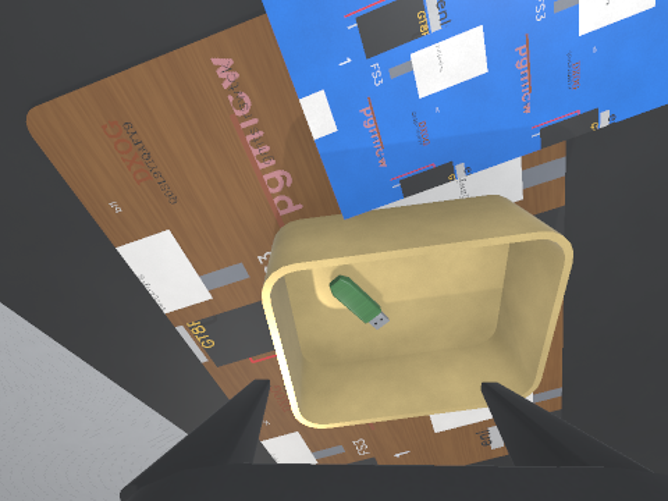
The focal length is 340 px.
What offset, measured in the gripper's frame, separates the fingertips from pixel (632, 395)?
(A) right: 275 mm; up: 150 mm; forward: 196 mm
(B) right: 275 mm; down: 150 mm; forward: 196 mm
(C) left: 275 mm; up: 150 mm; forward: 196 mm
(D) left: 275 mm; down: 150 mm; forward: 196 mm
(B)
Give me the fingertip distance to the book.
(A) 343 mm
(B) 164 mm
(B)
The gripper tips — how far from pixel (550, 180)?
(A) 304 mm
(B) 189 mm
(B)
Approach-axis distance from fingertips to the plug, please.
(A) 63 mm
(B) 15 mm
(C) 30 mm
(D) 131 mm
(D)
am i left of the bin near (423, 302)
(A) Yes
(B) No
(A)
